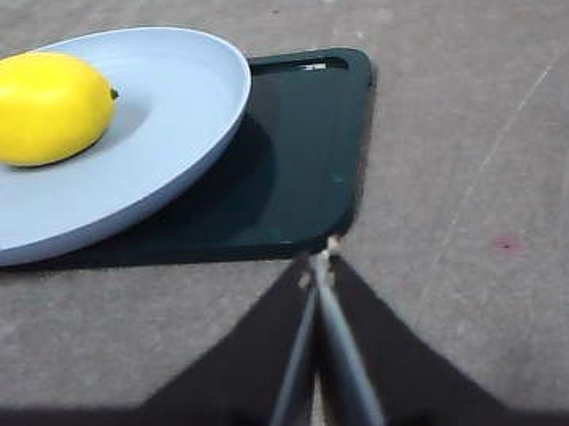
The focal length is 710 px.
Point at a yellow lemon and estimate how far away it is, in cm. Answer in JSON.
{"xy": [30, 108], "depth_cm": 34.4}
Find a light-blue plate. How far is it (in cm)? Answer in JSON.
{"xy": [178, 107], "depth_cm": 39.4}
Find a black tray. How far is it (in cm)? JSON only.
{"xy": [305, 151], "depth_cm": 35.4}
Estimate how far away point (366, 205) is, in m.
0.320
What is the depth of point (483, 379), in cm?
23.9
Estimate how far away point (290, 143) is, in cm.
36.4
